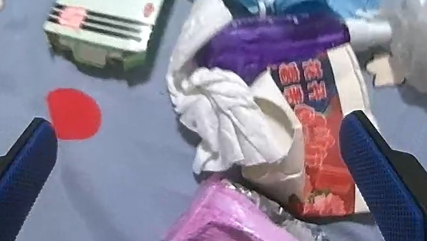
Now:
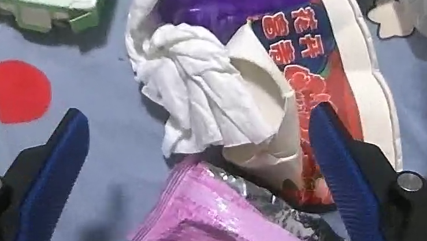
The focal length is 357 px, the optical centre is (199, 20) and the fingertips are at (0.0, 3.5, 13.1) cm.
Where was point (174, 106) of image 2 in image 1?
[206, 133]
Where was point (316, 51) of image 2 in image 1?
[321, 95]
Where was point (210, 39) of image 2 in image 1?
[238, 82]
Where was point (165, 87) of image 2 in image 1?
[200, 117]
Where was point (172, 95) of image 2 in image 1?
[205, 124]
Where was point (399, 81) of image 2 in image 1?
[388, 122]
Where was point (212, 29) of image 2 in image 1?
[239, 73]
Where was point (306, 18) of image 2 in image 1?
[314, 68]
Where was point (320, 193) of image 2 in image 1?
[319, 206]
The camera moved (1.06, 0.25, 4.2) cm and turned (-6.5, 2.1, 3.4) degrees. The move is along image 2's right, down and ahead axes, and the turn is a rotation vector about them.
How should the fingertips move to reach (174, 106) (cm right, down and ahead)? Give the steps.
Same point in image 1: (206, 133)
Lens distortion: too large to triangulate
Depth ≈ 14.7 cm
Right of the camera = (x - centre x) * depth / focal length = (174 - 199) * 14.7 / 357 = -1.0 cm
Down from the camera = (y - centre y) * depth / focal length = (106 - 20) * 14.7 / 357 = 3.5 cm
Offset = (right, down, depth) - fingertips = (-1.0, 3.5, 14.7) - (0.0, 3.5, 13.1) = (-1.0, 0.0, 1.6) cm
Between the fingers? no
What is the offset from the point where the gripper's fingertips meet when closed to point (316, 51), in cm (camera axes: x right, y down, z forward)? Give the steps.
Same point in image 1: (321, 95)
Lens distortion: small
With the camera's turn undone = (321, 95) rotated by (6.5, -2.1, -3.4) degrees = (308, 46)
Disparity in x = 308 - 316 = -8 px, too small to triangulate
Depth ≈ 15.4 cm
Right of the camera ≈ 5.3 cm
Down from the camera ≈ 1.4 cm
Offset = (right, down, depth) - fingertips = (5.3, 1.4, 15.4) - (0.0, 3.5, 13.1) = (5.3, -2.1, 2.3) cm
Between the fingers? no
